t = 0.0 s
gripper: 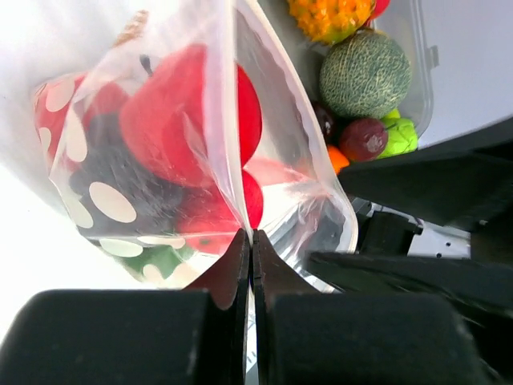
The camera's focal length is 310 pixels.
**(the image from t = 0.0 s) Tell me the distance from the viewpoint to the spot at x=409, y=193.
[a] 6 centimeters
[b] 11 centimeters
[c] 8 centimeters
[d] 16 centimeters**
d

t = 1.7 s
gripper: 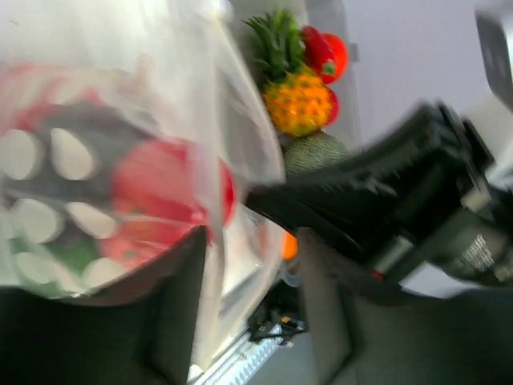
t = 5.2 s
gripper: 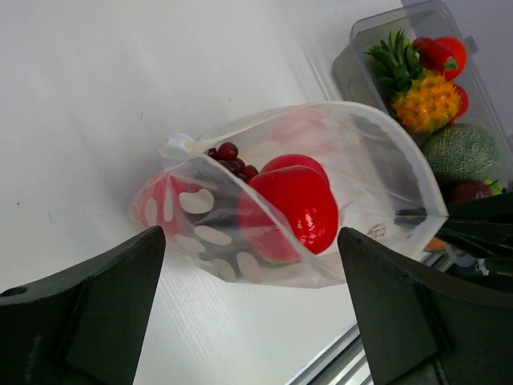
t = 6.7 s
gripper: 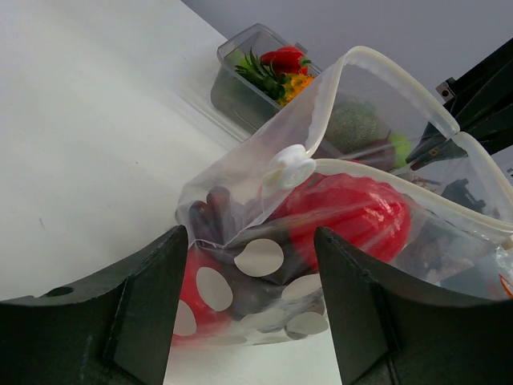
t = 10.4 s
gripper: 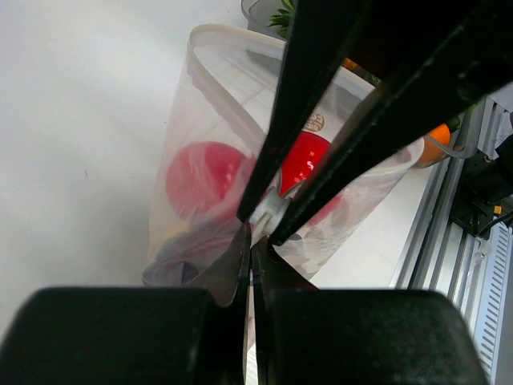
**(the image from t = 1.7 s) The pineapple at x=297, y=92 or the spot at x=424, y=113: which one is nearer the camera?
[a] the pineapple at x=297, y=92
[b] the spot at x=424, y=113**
b

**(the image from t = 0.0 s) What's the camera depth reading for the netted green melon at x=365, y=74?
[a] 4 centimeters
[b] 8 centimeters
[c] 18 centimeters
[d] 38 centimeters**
d

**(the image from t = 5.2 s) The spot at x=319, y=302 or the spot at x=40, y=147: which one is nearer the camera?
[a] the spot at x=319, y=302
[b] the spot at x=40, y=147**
b

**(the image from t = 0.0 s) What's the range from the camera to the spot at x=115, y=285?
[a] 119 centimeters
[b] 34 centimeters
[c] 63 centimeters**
b

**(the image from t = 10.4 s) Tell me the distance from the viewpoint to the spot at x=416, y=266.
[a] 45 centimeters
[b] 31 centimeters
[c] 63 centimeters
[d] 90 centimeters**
a

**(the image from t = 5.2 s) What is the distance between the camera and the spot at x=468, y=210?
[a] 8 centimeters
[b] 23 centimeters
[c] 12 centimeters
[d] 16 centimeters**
b

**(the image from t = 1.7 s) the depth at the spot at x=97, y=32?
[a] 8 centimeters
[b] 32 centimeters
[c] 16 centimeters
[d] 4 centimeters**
b

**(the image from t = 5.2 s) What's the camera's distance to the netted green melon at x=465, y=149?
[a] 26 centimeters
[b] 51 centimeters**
b

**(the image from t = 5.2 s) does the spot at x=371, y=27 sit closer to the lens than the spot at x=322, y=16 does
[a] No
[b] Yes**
b

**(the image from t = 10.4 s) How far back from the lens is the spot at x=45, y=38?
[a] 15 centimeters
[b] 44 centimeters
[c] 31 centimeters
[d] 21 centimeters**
b

